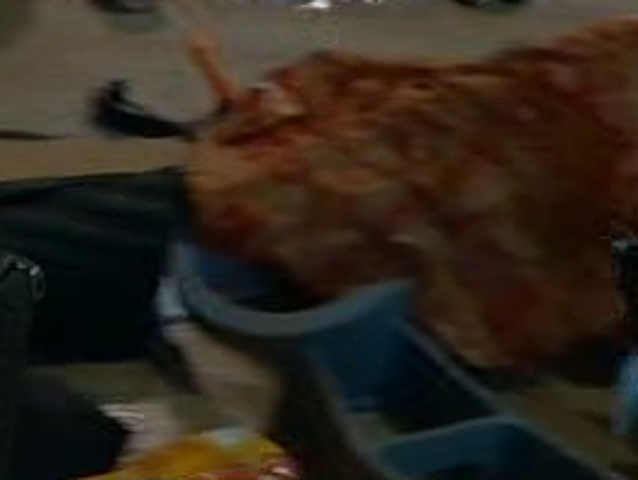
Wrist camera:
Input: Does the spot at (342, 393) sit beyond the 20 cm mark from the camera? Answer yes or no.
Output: yes
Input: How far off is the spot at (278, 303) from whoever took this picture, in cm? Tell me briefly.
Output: Along the camera's viewing axis, the spot at (278, 303) is 30.7 cm out.
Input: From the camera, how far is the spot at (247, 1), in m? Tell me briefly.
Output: Looking through the camera, the spot at (247, 1) is about 0.505 m away.
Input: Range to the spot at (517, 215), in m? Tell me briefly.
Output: Looking through the camera, the spot at (517, 215) is about 0.307 m away.
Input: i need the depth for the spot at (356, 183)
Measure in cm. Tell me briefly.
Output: Looking through the camera, the spot at (356, 183) is about 29.9 cm away.
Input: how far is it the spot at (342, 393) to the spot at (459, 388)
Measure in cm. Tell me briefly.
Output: The spot at (459, 388) lies at a distance from the spot at (342, 393) of about 3.2 cm.
